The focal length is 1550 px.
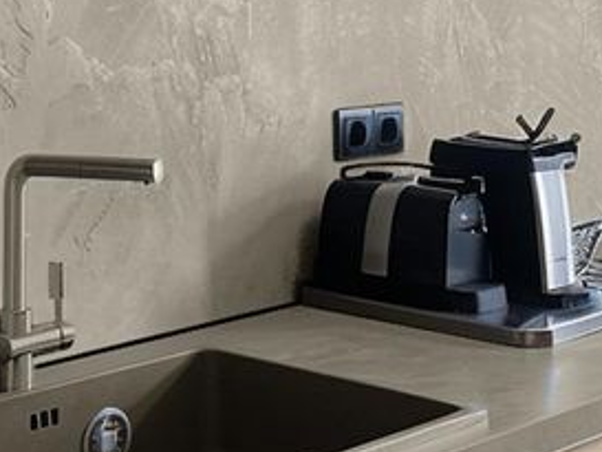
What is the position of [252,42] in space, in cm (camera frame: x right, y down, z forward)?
(-7, -27, 225)

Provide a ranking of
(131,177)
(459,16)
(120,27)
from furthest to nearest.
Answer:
(459,16) > (120,27) > (131,177)

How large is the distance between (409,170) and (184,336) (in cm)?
56

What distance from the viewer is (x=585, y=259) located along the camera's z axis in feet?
7.83

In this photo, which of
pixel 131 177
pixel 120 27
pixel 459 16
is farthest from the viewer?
pixel 459 16

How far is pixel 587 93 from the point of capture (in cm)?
292

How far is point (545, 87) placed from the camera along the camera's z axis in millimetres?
2814

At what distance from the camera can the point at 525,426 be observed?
1734 mm

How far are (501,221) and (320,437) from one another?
18.8 inches

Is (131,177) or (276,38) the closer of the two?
(131,177)

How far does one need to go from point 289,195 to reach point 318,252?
104 mm

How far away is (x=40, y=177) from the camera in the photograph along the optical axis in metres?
1.90

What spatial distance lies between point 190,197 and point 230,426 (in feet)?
1.12

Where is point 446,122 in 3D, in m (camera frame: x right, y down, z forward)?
(0.24, -0.17, 2.61)

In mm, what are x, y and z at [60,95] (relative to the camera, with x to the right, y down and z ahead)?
(-313, -169, 2003)

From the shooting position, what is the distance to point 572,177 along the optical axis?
2.88 meters

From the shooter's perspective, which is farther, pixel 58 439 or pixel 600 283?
pixel 600 283

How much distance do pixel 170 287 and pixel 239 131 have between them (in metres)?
0.25

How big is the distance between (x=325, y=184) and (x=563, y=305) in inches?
16.7

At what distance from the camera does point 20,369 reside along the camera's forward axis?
187 cm

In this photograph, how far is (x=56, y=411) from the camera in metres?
1.90

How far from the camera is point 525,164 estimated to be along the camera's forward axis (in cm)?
219
